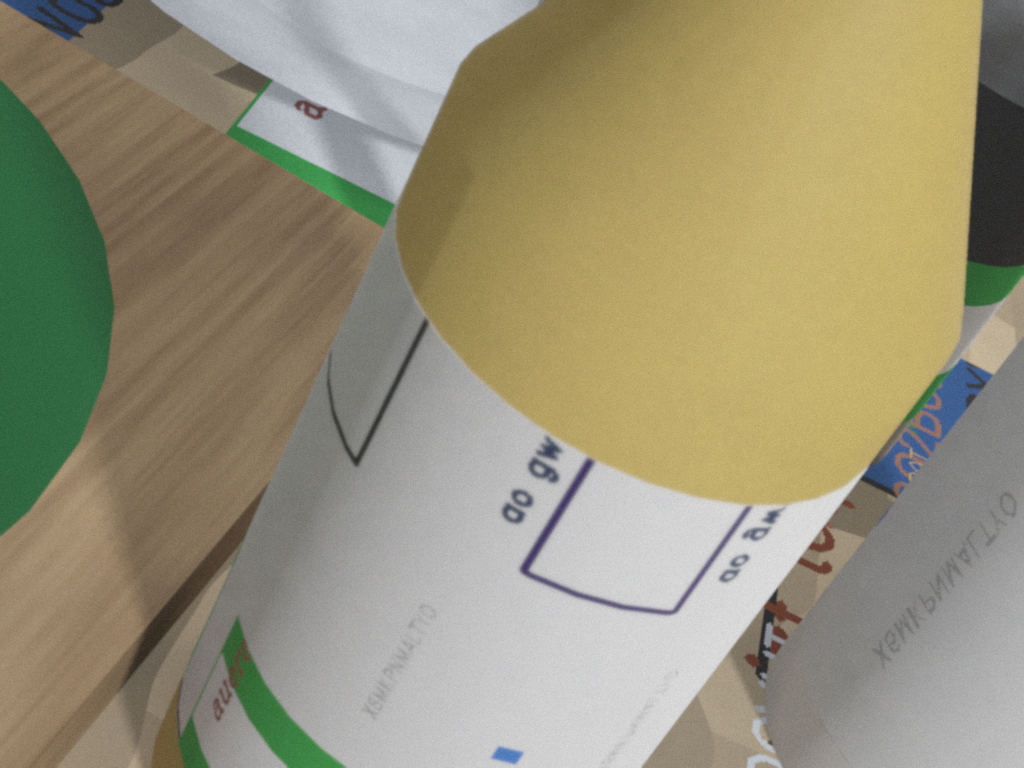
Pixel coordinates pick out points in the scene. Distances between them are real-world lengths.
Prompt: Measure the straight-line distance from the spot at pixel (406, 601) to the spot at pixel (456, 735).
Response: 2.0 cm

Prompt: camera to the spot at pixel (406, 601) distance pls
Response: 20.0 cm

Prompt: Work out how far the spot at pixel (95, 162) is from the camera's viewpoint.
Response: 33.7 cm

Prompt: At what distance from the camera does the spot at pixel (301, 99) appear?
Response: 41.6 cm

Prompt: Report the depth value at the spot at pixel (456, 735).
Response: 20.8 cm

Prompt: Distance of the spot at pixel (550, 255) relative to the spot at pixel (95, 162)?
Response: 19.0 cm

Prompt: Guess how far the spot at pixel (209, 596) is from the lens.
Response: 28.8 cm

